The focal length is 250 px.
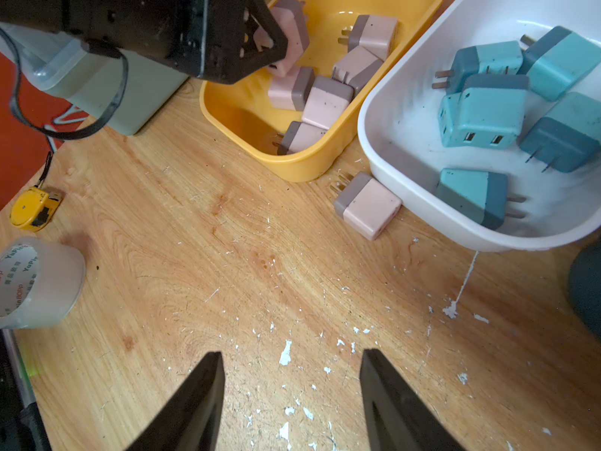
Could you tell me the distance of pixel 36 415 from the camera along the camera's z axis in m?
0.27

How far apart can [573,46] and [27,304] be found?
0.57 metres

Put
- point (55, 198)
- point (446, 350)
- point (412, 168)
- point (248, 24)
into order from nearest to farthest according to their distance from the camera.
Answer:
point (248, 24) → point (446, 350) → point (412, 168) → point (55, 198)

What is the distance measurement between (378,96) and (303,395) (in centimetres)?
24.1

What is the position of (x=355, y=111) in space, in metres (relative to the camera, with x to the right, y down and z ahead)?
(0.047, -0.093, 0.219)

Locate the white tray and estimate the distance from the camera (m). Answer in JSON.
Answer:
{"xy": [399, 129], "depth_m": 0.260}

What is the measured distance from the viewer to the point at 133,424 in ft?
0.79

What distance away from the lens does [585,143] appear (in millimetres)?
194

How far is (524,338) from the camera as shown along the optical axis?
193mm

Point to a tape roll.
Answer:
(28, 285)

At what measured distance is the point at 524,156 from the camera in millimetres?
225

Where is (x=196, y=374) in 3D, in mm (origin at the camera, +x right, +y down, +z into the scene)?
(-33, 44, 80)

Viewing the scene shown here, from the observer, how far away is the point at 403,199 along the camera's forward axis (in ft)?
0.71

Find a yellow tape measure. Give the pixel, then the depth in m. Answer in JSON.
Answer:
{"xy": [35, 207], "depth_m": 0.342}

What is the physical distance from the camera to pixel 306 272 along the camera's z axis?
245 millimetres

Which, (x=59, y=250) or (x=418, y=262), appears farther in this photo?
(x=59, y=250)

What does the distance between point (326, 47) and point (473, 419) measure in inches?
14.82

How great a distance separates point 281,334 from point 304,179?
0.14 meters

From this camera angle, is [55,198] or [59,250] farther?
[55,198]

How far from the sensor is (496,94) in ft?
0.64

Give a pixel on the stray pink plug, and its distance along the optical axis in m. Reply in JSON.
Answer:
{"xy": [368, 205], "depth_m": 0.223}
